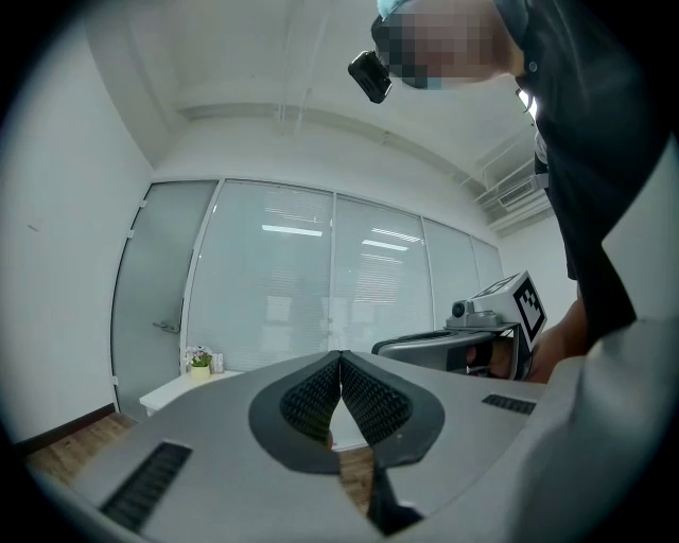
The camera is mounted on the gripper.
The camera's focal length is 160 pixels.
(1) Distance of the spot at pixel [358, 171] from the lens (feet)?
Solution: About 5.3 ft from the camera.
(2) Checking: how far is the spot at pixel [285, 316] from my camera right now (feet)?
Solution: Around 3.7 ft.
(3) Can you tell me which is farther away, the spot at pixel [280, 245] or the spot at pixel [472, 215]?
Solution: Looks like the spot at pixel [472, 215].
(4) At what distance from the camera does the spot at pixel [390, 237] appear (feet)?
Solution: Around 5.0 ft.
(5) Please estimate how far the spot at pixel [358, 171] lies from the spot at pixel [445, 217]. In feet, please.
Solution: Close to 4.3 ft.
(6) Roughly how much farther back than the spot at pixel [381, 206] is the spot at pixel [445, 217] (feet)?
Solution: By about 0.9 ft.
(7) Measure the spot at pixel [285, 316] to the spot at pixel [472, 215], straight line. In feet, please.
Solution: Looks like 10.2 ft.
